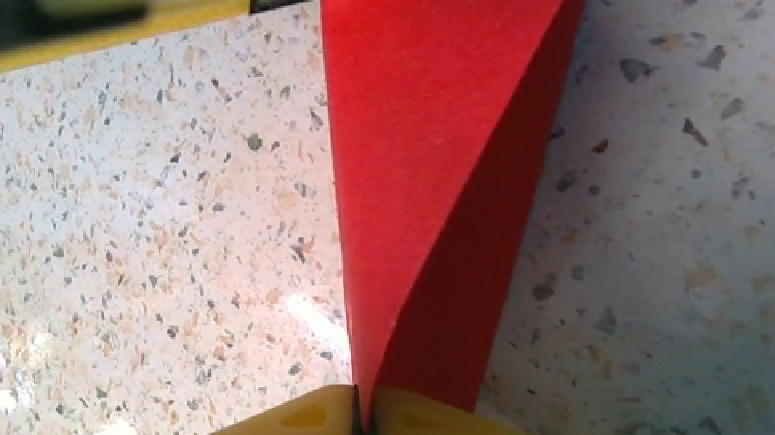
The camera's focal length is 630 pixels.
finger alignment to the red paper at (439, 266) (inches) = right 0.4, then up 1.0
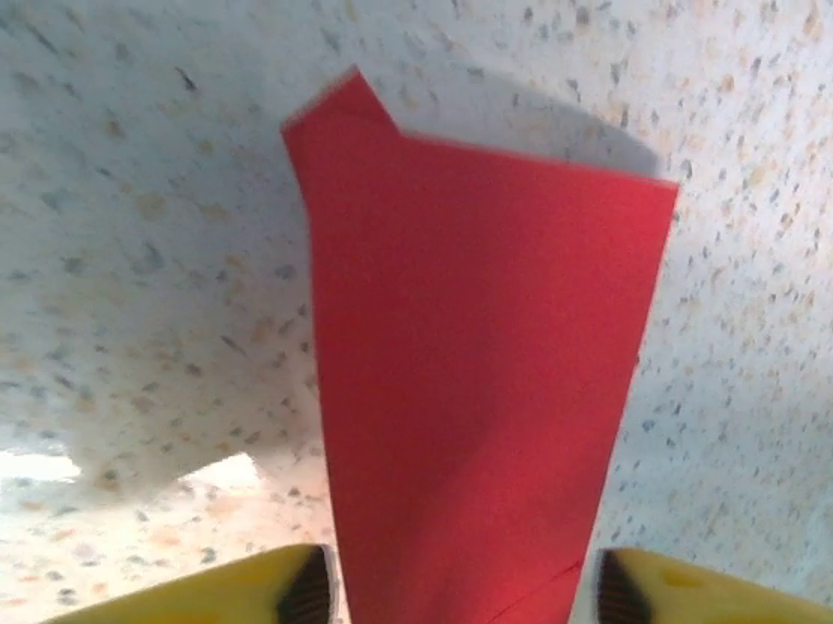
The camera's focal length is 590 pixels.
finger alignment to the red paper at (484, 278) (inches) = right 0.1, then up 1.4
